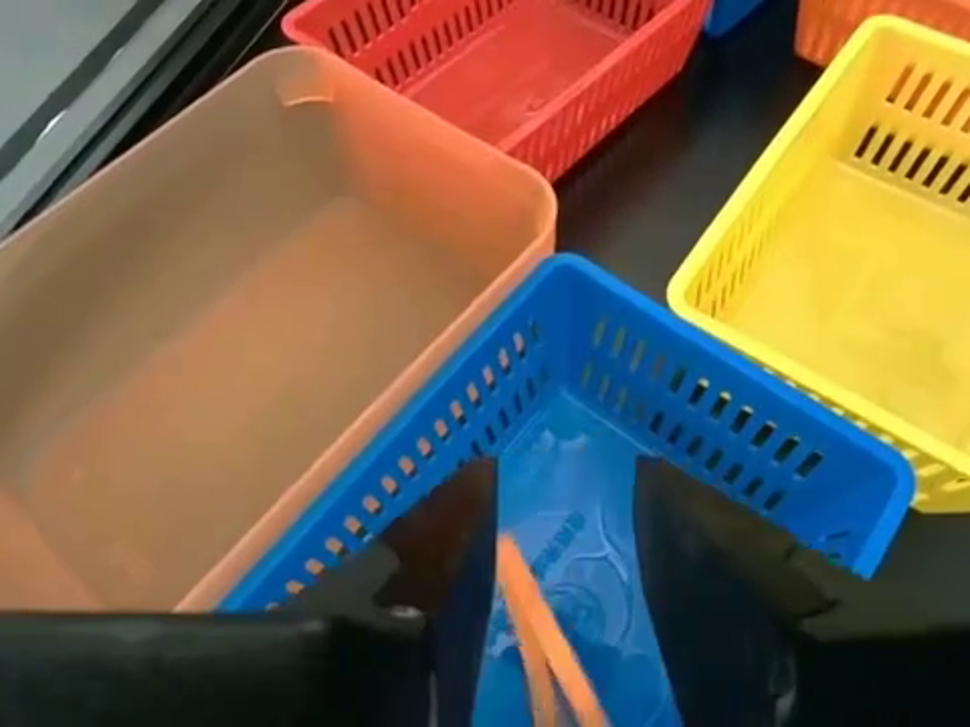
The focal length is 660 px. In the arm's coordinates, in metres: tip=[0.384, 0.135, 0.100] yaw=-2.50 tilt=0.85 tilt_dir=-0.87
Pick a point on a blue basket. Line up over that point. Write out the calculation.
Blue basket: pixel (589, 384)
Going straight down, the gripper lands at: (567, 594)
Error right in the picture ~ 0.010 m
Error up in the picture ~ 0.065 m
Picture right, in the arm's axes = (cos(yaw), sin(yaw)) = (cos(-2.50), sin(-2.50)) = (-0.801, -0.598)
Picture up, in the arm's axes = (-sin(yaw), cos(yaw)) = (0.598, -0.801)
Move = error right * picture right + error up * picture up = 0.010 * (-0.801, -0.598) + 0.065 * (0.598, -0.801) = (0.031, -0.058) m
New position = tip + move = (0.384, 0.135) + (0.031, -0.058) = (0.415, 0.077) m
Distance to move = sqrt(0.031**2 + (-0.058)**2) = 0.066 m
Already lined up (within 0.02 m)? 0.066 >= 0.02, so no
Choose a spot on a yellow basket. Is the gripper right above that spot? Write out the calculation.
Yellow basket: pixel (916, 265)
Going straight down, the gripper lands at: (567, 594)
Error right in the picture ~ 0.137 m
Error up in the picture ~ 0.117 m
Picture right, in the arm's axes = (cos(yaw), sin(yaw)) = (cos(-2.50), sin(-2.50)) = (-0.801, -0.598)
Picture up, in the arm's axes = (-sin(yaw), cos(yaw)) = (0.598, -0.801)
Move = error right * picture right + error up * picture up = 0.137 * (-0.801, -0.598) + 0.117 * (0.598, -0.801) = (-0.040, -0.176) m
New position = tip + move = (0.384, 0.135) + (-0.040, -0.176) = (0.344, -0.041) m
Distance to move = sqrt((-0.040)**2 + (-0.176)**2) = 0.180 m
Lined up (within 0.02 m)? 0.180 >= 0.02, so no
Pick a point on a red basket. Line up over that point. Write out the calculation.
Red basket: pixel (534, 71)
Going straight down, the gripper lands at: (567, 594)
Error right in the picture ~ -0.006 m
Error up in the picture ~ 0.233 m
Picture right, in the arm's axes = (cos(yaw), sin(yaw)) = (cos(-2.50), sin(-2.50)) = (-0.801, -0.598)
Picture up, in the arm's axes = (-sin(yaw), cos(yaw)) = (0.598, -0.801)
Move = error right * picture right + error up * picture up = -0.006 * (-0.801, -0.598) + 0.233 * (0.598, -0.801) = (0.144, -0.183) m
New position = tip + move = (0.384, 0.135) + (0.144, -0.183) = (0.528, -0.048) m
Distance to move = sqrt(0.144**2 + (-0.183)**2) = 0.233 m
Already lined up (within 0.02 m)? 0.233 >= 0.02, so no
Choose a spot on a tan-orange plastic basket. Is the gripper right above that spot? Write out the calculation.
Tan-orange plastic basket: pixel (126, 394)
Going straight down, the gripper lands at: (567, 594)
Error right in the picture ~ -0.158 m
Error up in the picture ~ 0.069 m
Picture right, in the arm's axes = (cos(yaw), sin(yaw)) = (cos(-2.50), sin(-2.50)) = (-0.801, -0.598)
Picture up, in the arm's axes = (-sin(yaw), cos(yaw)) = (0.598, -0.801)
Move = error right * picture right + error up * picture up = -0.158 * (-0.801, -0.598) + 0.069 * (0.598, -0.801) = (0.168, 0.039) m
New position = tip + move = (0.384, 0.135) + (0.168, 0.039) = (0.552, 0.174) m
Distance to move = sqrt(0.168**2 + 0.039**2) = 0.172 m
Lined up (within 0.02 m)? 0.172 >= 0.02, so no
